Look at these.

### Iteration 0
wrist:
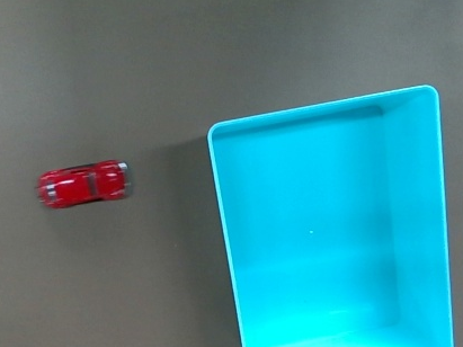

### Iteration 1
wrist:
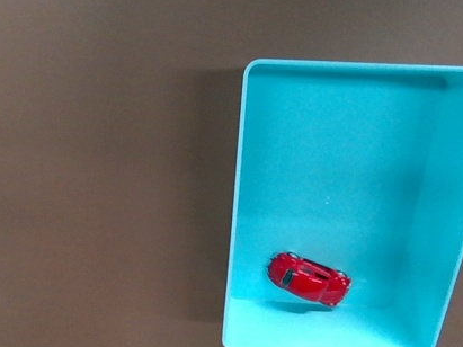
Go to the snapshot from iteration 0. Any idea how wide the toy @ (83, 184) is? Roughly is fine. about 4 cm
